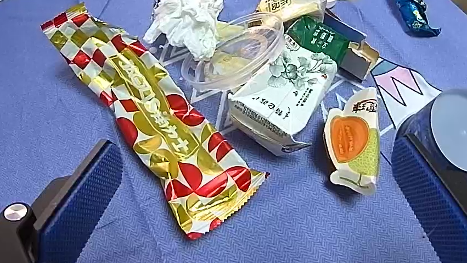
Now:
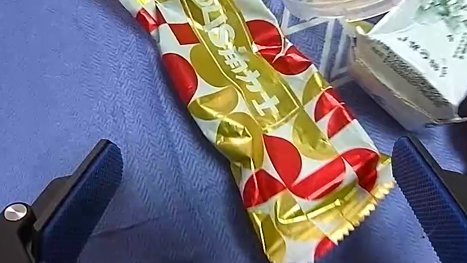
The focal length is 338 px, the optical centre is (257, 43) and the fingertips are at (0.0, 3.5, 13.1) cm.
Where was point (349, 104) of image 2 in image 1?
[233, 140]
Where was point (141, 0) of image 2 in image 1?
[102, 86]
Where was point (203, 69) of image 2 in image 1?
[141, 126]
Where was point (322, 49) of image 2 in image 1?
[218, 109]
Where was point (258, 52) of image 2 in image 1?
[174, 114]
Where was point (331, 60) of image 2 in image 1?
[224, 115]
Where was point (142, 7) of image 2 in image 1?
[103, 90]
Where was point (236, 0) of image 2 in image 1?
[159, 83]
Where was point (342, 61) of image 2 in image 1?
[230, 115]
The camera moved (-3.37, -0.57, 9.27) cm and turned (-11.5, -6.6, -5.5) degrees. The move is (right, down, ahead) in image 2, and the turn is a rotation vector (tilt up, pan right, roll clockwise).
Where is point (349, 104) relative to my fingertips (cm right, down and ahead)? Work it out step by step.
Same point in image 1: (233, 140)
Lens distortion: small
With the camera's turn undone = (233, 140) rotated by (11.5, 6.6, 5.5) degrees = (267, 69)
Shift in x = 267 - 349 = -82 px
Pixels from centre = 267 - 257 = 10 px
Depth = (focal length * move right - pixels from centre * move ahead) / shift = (338 * (-3.37) - 10 * 9.27) / (-82) = (-1139.06 - 92.7) / (-82) = -1231.76 / (-82) = 15.0 cm
Right of the camera ≈ 4.3 cm
Down from the camera ≈ 2.8 cm
From the fingertips = (right, down, depth) - fingertips = (4.3, 2.8, 15.0) - (0.0, 3.5, 13.1) = (4.3, -0.7, 1.9) cm
Between the fingers? no
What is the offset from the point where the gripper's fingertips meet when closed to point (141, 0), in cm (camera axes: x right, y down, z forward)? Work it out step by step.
Same point in image 1: (102, 86)
Lens distortion: too large to triangulate
Estimated depth ≈ 14.4 cm
Right of the camera ≈ -5.2 cm
Down from the camera ≈ -1.9 cm
From the fingertips = (right, down, depth) - fingertips = (-5.2, -1.9, 14.4) - (0.0, 3.5, 13.1) = (-5.2, -5.4, 1.3) cm
Between the fingers? no
